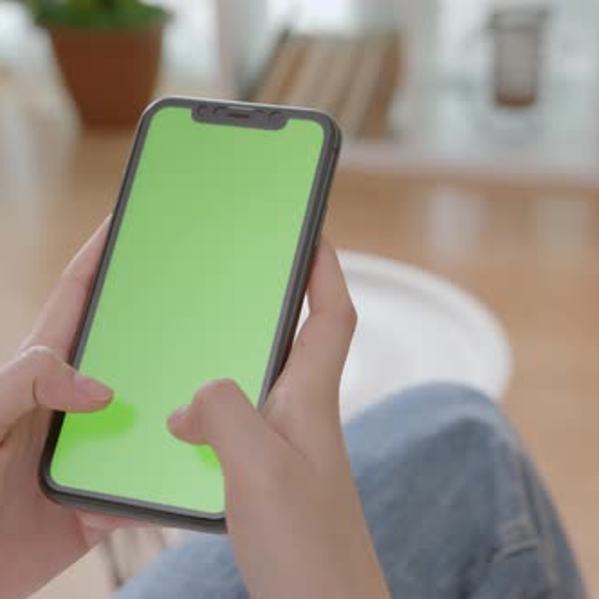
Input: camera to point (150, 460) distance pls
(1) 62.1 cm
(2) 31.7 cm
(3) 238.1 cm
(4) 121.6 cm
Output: (1) 62.1 cm
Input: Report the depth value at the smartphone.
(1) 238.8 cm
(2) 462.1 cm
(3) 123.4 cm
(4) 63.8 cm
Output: (4) 63.8 cm
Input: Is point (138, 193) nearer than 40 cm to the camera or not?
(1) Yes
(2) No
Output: (2) No
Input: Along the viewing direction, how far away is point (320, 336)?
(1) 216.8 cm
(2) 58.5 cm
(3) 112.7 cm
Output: (2) 58.5 cm
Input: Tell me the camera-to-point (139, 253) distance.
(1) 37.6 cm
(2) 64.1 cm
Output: (2) 64.1 cm
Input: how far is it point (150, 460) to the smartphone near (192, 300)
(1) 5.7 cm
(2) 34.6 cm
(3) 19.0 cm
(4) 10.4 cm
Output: (1) 5.7 cm
